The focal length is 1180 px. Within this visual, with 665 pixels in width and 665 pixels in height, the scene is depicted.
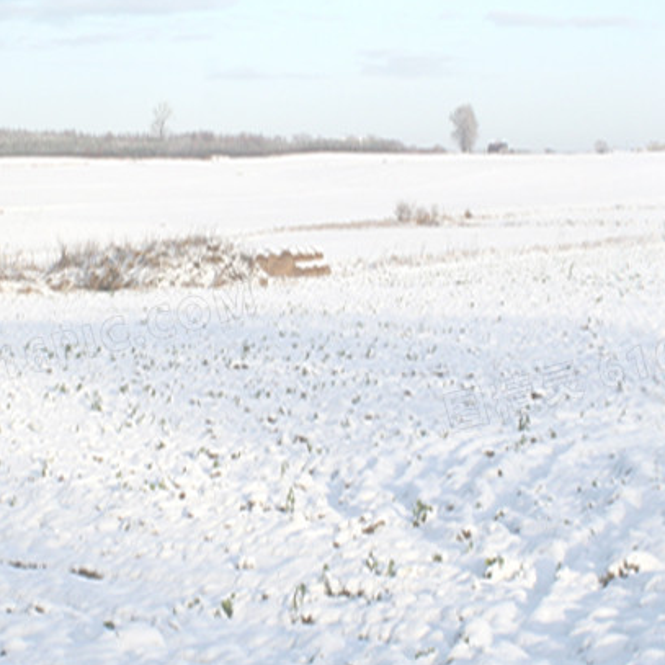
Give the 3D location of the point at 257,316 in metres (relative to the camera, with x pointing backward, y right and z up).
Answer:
(-26.93, -1.70, 0.38)

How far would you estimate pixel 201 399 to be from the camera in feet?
61.0

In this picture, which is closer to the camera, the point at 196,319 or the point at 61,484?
the point at 61,484

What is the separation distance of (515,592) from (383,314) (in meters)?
16.4

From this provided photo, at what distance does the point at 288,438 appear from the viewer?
16098mm

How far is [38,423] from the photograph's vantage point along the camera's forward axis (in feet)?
56.8

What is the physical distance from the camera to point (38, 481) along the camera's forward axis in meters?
14.5

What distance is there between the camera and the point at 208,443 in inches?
632

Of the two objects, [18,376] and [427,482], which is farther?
[18,376]

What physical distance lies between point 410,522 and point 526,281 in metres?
20.4

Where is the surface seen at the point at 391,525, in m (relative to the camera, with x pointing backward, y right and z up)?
(-12.45, 0.62, -1.99)

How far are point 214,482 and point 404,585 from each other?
424cm

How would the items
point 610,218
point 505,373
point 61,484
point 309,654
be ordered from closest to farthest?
point 309,654 < point 61,484 < point 505,373 < point 610,218

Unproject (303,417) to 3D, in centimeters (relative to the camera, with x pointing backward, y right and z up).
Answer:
(-1720, -42, -121)

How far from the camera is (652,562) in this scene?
10.6 meters

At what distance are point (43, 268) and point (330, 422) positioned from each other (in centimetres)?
2441

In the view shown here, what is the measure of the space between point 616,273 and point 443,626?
2445 centimetres

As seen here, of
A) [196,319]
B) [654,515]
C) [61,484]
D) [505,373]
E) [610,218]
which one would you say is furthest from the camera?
[610,218]

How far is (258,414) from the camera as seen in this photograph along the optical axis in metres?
17.6

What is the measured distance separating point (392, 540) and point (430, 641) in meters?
2.68

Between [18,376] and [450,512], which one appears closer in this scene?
[450,512]

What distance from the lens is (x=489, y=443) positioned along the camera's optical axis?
15.0 metres

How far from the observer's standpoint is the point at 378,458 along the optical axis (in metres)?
14.9
